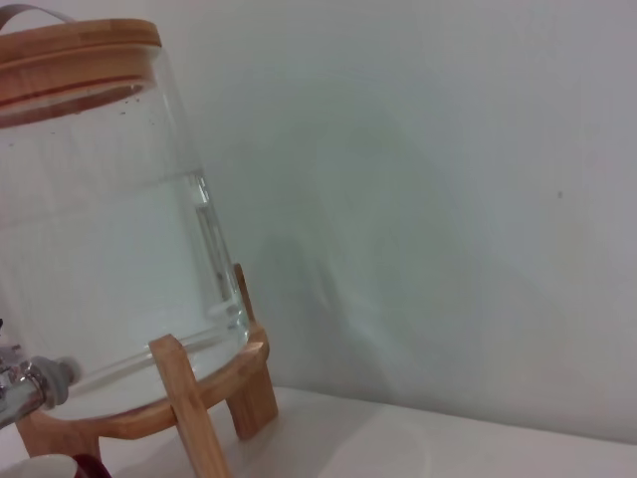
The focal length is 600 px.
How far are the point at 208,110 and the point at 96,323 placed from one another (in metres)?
0.239

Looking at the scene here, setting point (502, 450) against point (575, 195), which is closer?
point (575, 195)

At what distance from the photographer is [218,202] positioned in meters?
0.563

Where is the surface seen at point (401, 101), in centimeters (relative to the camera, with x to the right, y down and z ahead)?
(5.2, -9.5, 40.8)

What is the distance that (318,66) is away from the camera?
17.37 inches

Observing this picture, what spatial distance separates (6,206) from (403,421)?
321 mm

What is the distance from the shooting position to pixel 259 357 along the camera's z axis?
0.412m

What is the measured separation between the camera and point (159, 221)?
363 mm

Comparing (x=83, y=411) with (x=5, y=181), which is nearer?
(x=5, y=181)

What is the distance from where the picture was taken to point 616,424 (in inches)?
15.40

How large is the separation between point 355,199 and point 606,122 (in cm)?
18.5

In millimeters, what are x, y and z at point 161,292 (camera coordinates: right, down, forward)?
(-99, 30, 365)

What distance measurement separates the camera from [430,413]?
478 millimetres

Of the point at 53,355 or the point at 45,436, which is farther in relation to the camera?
the point at 45,436

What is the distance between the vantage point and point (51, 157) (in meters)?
0.339

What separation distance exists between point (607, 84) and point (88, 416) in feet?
1.176

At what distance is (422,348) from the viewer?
18.49 inches

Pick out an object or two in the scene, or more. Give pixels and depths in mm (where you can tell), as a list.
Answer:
- cup (60,466)
- chrome faucet (25,382): 357 mm
- clear water jar (110,220)
